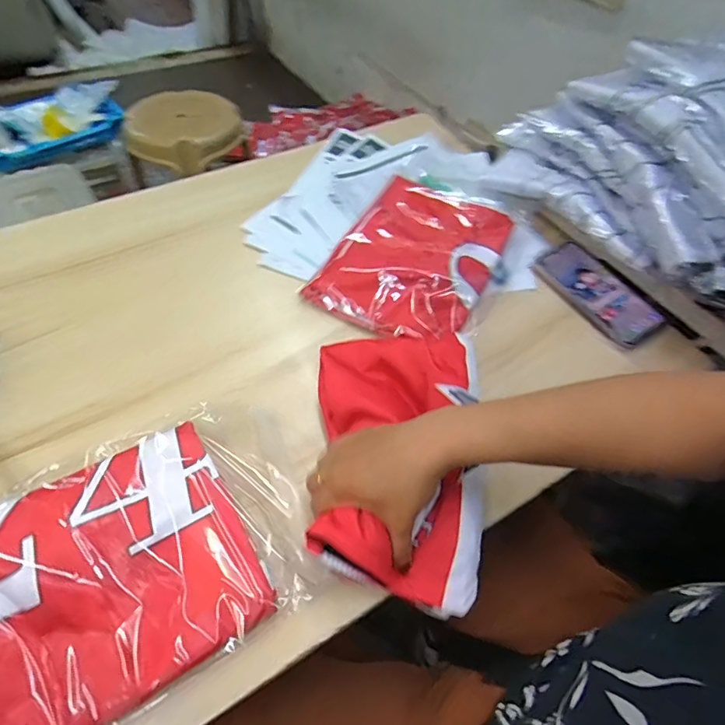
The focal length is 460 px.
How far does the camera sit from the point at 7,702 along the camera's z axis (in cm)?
32.0

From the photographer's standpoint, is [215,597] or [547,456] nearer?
[547,456]

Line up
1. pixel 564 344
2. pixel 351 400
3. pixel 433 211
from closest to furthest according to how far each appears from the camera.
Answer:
1. pixel 351 400
2. pixel 564 344
3. pixel 433 211

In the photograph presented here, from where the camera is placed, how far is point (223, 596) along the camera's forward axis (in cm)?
37.0

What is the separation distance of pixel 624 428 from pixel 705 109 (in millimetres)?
388

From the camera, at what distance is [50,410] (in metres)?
0.467

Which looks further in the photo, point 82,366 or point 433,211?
point 433,211

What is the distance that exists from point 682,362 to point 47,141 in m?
1.616

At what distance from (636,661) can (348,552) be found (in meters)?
0.189

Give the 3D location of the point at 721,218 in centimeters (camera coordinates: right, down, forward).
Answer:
(37.1, -14.9, 47.8)

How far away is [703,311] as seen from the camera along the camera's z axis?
1.691ft

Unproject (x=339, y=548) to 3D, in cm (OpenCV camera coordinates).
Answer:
(-1.7, 14.0, 34.7)

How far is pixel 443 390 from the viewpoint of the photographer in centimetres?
42.6

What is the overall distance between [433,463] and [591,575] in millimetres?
290

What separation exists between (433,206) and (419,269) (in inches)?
4.56

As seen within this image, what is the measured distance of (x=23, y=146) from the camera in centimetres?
129.0

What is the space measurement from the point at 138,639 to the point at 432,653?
11.26 inches

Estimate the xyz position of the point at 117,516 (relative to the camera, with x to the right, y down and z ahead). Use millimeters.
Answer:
(-201, 126, 380)

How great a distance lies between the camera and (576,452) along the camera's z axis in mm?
329

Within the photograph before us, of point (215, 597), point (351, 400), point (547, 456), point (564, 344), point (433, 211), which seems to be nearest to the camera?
point (547, 456)

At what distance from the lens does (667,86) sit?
19.84 inches

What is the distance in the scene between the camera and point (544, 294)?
587 mm

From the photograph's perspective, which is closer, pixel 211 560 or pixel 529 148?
pixel 211 560
